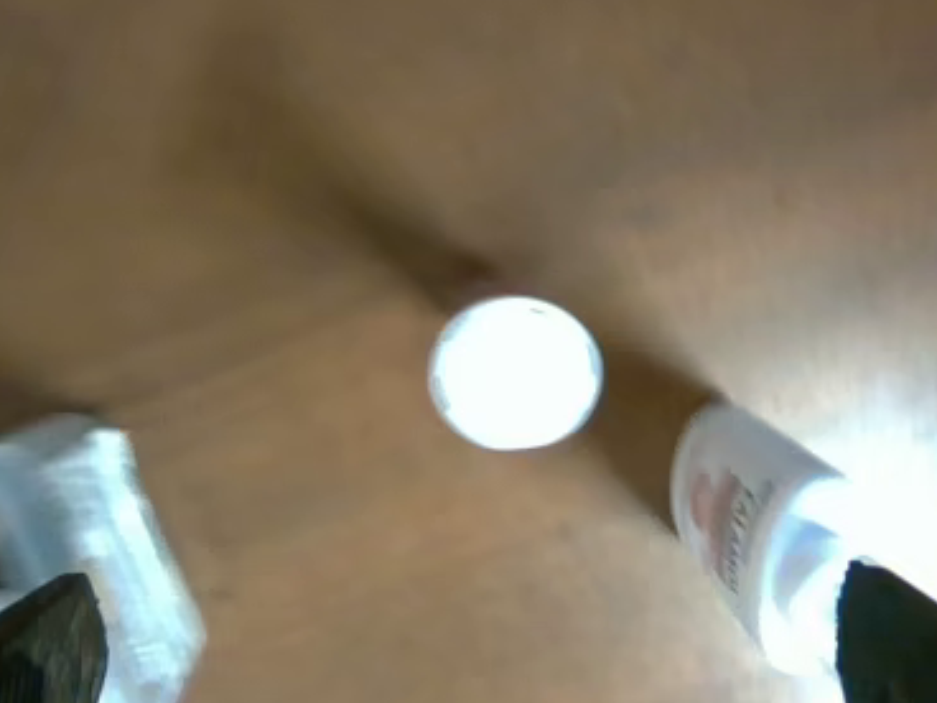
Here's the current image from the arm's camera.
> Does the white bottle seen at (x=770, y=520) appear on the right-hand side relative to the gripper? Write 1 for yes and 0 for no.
1
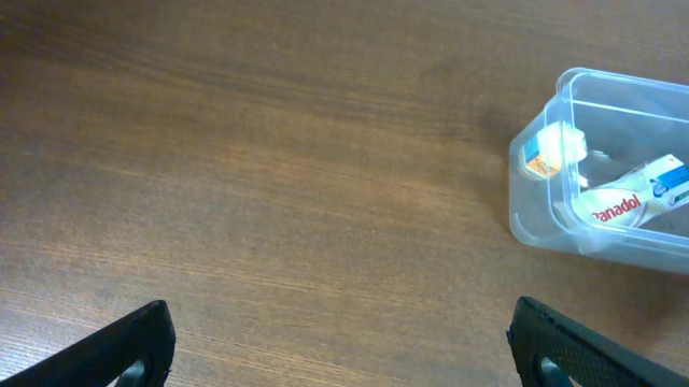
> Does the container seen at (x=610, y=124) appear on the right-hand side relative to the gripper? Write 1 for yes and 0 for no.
1
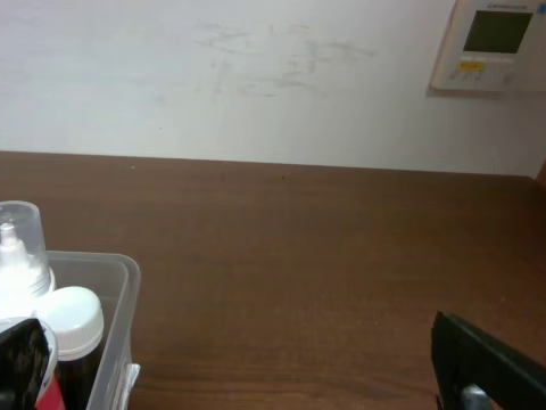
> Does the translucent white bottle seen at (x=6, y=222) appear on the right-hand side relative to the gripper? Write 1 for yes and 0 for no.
0
